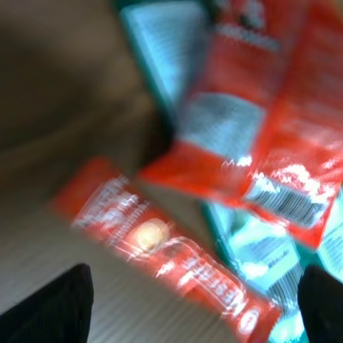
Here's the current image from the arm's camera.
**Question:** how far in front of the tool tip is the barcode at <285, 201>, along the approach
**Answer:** 0.069 metres

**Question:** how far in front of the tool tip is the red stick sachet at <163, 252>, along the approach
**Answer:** 0.061 metres

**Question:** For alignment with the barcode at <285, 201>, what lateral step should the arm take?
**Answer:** Right: 0.049 metres

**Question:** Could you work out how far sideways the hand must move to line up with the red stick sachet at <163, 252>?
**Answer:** Left: 0.016 metres

